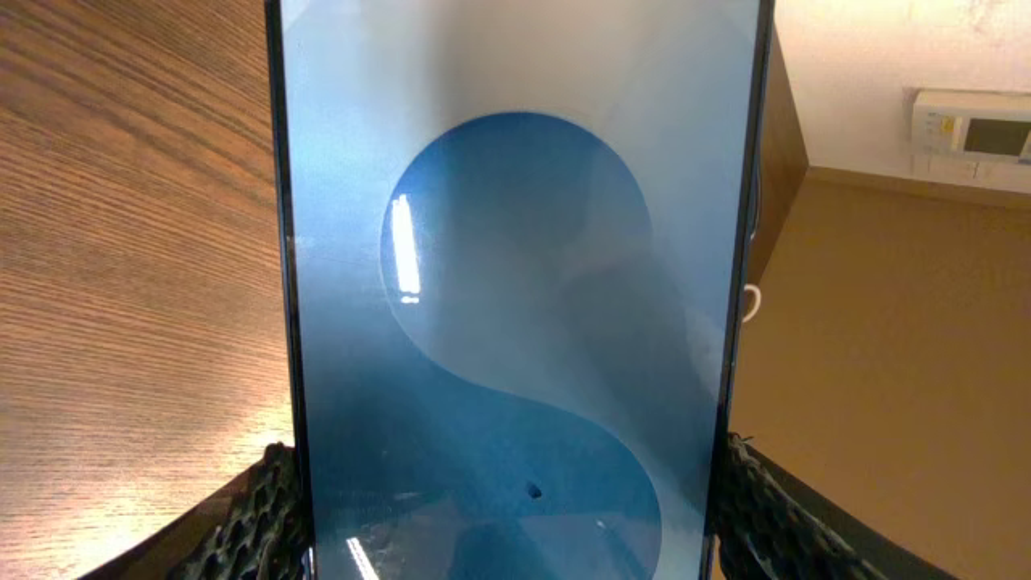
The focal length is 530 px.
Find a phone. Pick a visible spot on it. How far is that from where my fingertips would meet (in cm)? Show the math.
Where the fingertips would meet: pixel (511, 476), depth ≈ 9.5 cm
Phone: pixel (517, 136), depth ≈ 8.2 cm
Ahead = object depth - fingertip depth = 8.2 - 9.5 = -1.3 cm
Right of the fingertips ≈ 0.1 cm
Down from the fingertips ≈ -5.8 cm
Distance = sqrt(ahead^2 + right^2 + down^2) = sqrt((-1.3)^2 + 0.1^2 + (-5.8)^2) = 5.9 cm
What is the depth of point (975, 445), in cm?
62.3
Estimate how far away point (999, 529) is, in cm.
59.0
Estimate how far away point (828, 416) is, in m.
0.726
